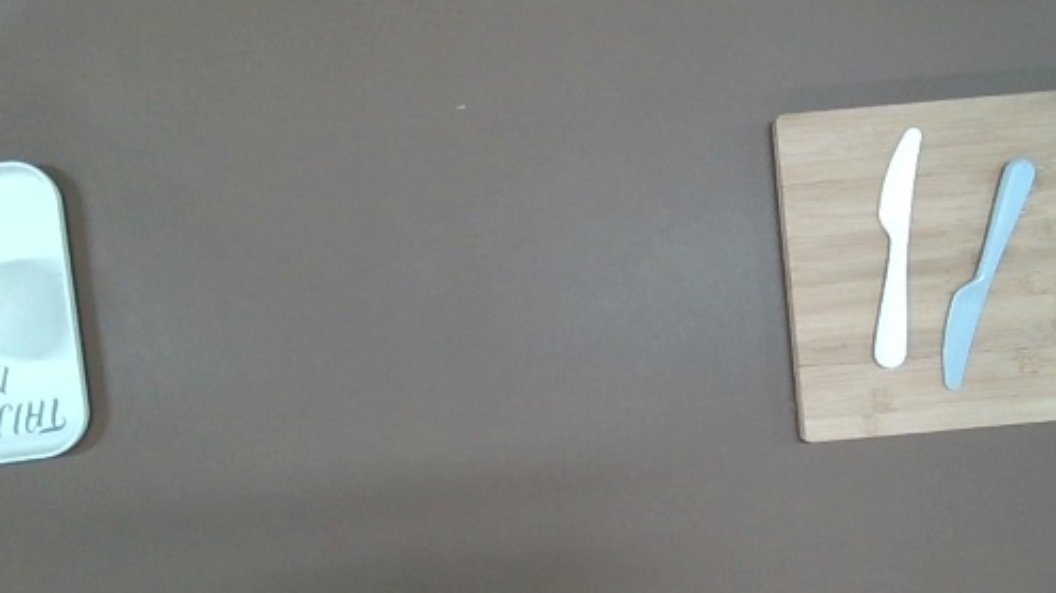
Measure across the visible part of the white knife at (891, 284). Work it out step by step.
Actual size ≈ 16.3 cm
Edge pixels: (887, 365), (901, 140)
Size in pixels = √((901 - 887)² + (365 - 140)²) = 225 px
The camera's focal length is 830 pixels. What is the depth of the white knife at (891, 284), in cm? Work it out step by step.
Depth = focal length × actual size / size in pixels = 830 × 16.3 / 225 = 60.1 cm
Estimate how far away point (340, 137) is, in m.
0.613
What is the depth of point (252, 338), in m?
0.613
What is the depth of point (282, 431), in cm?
61.2
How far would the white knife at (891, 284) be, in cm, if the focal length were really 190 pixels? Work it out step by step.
Depth = focal length × actual size / size in pixels = 190 × 16.3 / 225 = 13.8 cm
